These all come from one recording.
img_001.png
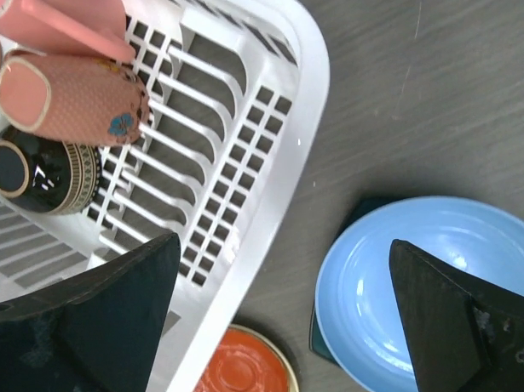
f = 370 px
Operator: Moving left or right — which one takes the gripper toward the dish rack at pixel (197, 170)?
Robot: left
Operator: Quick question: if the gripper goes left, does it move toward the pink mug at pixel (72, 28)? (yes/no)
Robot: yes
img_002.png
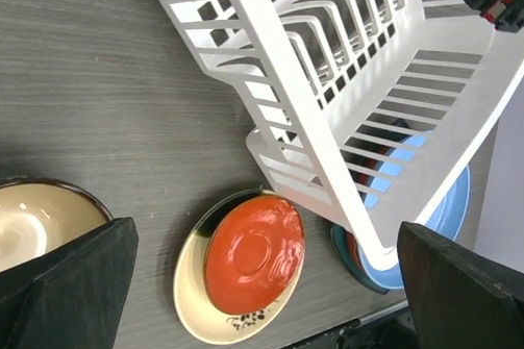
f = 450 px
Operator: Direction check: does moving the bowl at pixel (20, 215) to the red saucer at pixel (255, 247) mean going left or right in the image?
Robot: right
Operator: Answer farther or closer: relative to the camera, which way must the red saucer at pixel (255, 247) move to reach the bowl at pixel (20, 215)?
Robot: closer
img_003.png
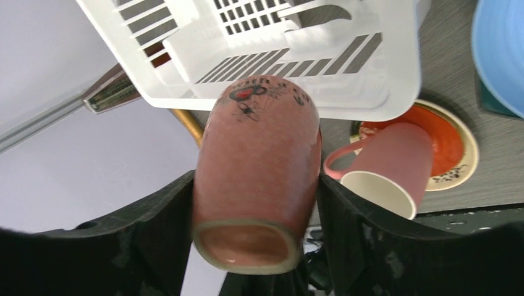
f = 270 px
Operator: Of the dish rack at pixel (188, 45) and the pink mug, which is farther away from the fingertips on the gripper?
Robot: dish rack
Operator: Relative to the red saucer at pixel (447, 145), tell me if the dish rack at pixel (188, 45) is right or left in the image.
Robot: left
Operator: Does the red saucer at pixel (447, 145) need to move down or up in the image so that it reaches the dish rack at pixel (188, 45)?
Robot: up
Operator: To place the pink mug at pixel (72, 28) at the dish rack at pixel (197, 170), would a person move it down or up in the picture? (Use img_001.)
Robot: down
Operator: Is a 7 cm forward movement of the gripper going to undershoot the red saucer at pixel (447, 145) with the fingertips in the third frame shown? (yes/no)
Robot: yes
